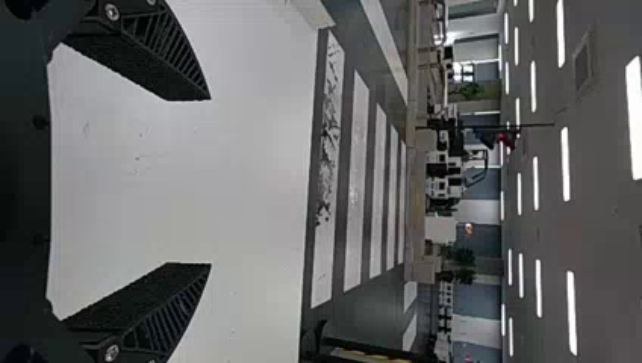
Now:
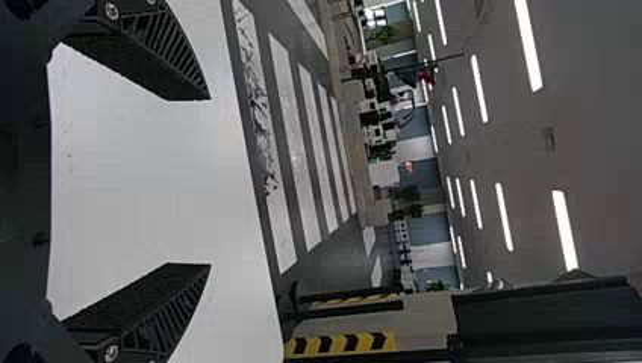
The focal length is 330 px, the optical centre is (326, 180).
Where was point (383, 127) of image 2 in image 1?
[449, 182]
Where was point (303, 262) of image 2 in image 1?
[336, 302]
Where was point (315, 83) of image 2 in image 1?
[389, 125]
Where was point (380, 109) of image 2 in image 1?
[450, 163]
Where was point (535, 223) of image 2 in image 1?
[612, 330]
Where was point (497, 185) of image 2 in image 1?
[569, 273]
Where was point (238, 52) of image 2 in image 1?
[323, 83]
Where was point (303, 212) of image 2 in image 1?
[349, 250]
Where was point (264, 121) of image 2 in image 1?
[331, 152]
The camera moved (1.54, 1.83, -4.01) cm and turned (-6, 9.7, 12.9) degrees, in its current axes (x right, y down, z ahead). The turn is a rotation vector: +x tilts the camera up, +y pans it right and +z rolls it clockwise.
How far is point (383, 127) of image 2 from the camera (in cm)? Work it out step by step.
In image 1: (449, 182)
Lens distortion: small
Corrected for the turn = (449, 182) rotated by (6, -9.7, -12.9) degrees = (383, 128)
Shift in y = 128 - 127 = 1 px, too small to triangulate
Depth ~ 968.7 cm
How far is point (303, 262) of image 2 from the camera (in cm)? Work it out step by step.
In image 1: (336, 302)
Lens distortion: small
Corrected for the turn = (336, 302) rotated by (6, -9.7, -12.9) degrees = (303, 266)
Shift in y = 266 - 262 = 4 px, too small to triangulate
Depth ~ 309.8 cm
